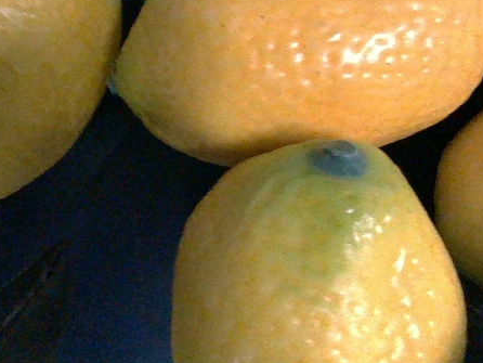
- How far are the gripper fingertips from the deeper-orange fruit at pixel (310, 27) in mm? Roughly is fine.
- 54 mm.
- distance from camera to the lemon at pixel (322, 298) in mm? Roughly is fine.
- 60 mm.
- For the lemon at pixel (322, 298), what's the left/right correction for the gripper in mm? Roughly is fine.
- 9 mm right.
